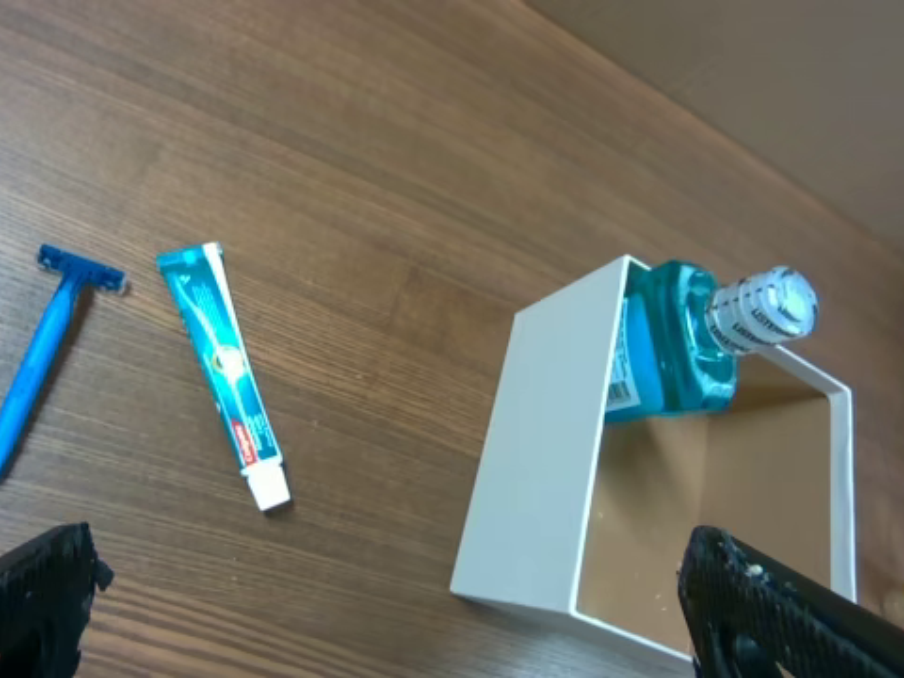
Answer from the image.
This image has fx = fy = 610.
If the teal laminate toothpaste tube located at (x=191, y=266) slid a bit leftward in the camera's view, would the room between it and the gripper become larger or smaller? larger
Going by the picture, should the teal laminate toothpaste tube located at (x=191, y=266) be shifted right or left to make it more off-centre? left
